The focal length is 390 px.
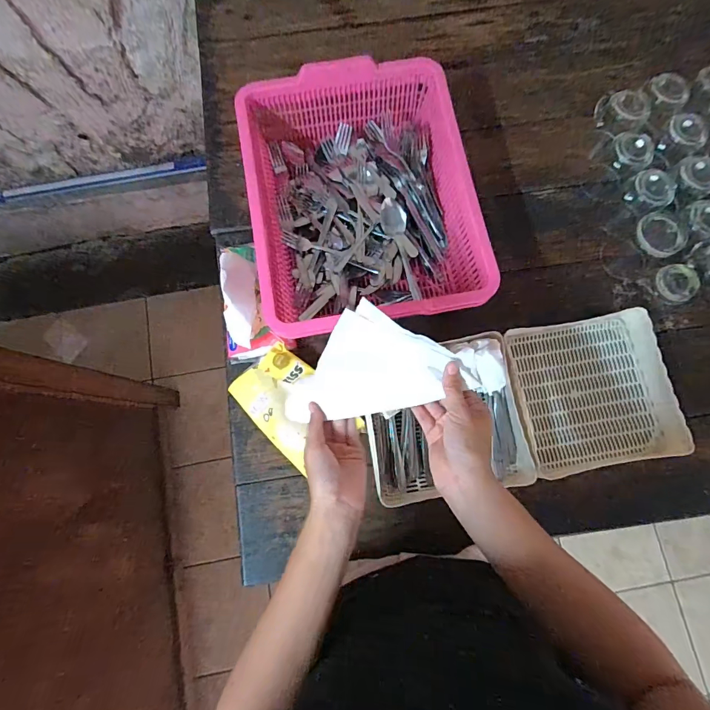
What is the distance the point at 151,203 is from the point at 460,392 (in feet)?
4.425

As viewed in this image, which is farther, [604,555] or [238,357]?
[604,555]

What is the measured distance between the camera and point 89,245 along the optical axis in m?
1.409

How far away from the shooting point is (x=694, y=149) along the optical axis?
590 mm

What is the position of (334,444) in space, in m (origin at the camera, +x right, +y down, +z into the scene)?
(-0.022, 0.095, 0.417)

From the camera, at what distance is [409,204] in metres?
0.611

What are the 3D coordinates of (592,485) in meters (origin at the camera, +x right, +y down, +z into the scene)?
(0.348, 0.191, 0.577)

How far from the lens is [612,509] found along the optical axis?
576 millimetres

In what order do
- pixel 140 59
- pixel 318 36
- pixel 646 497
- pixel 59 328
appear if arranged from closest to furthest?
pixel 646 497, pixel 318 36, pixel 140 59, pixel 59 328

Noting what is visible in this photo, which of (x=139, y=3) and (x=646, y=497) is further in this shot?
(x=139, y=3)

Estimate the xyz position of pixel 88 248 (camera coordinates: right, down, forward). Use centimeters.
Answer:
(-95.8, -38.4, 141.5)

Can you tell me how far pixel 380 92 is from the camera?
23.84 inches

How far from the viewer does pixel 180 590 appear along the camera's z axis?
43.44 inches

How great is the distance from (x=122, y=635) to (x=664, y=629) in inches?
55.79

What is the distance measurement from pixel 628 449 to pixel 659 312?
0.223 metres

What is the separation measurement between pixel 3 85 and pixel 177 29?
1.474 ft

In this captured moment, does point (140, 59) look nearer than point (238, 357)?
No

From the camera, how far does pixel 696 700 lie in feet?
0.884

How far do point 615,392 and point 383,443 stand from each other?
1.161 ft

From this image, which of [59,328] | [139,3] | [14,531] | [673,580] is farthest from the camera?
[59,328]

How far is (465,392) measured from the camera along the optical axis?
37.3cm

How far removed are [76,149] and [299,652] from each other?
1.405 metres

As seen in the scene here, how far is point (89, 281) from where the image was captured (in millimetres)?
1495
